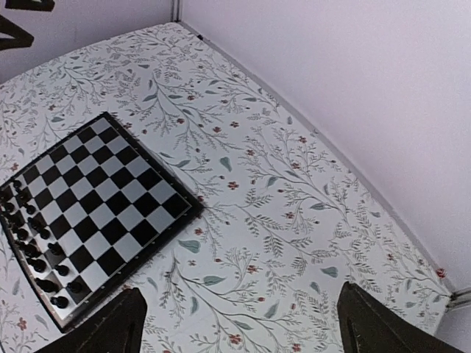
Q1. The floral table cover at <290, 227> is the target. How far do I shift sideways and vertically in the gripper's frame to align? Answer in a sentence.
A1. To line the gripper up with the floral table cover at <290, 227> in its own frame, it should move 87 millimetres right and 159 millimetres down.

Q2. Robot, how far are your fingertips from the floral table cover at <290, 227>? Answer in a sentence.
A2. The floral table cover at <290, 227> sits 317 millimetres from the gripper's fingertips.

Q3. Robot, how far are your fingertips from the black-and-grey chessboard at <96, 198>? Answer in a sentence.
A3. The black-and-grey chessboard at <96, 198> sits 331 millimetres from the gripper's fingertips.

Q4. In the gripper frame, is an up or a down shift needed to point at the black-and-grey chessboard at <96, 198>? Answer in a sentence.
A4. To aim directly at the black-and-grey chessboard at <96, 198>, the end effector must shift, in its own frame, down.

